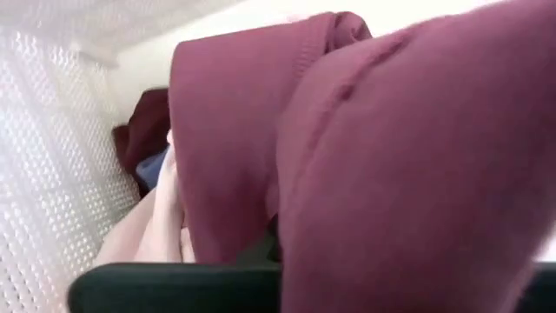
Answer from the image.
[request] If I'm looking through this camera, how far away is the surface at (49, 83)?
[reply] 144 mm
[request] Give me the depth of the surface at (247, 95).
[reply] 95 mm
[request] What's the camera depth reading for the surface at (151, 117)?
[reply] 169 mm
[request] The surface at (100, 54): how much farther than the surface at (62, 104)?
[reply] 34 mm
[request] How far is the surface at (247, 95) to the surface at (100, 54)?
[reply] 145 mm
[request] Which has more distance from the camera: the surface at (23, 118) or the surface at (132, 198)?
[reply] the surface at (132, 198)
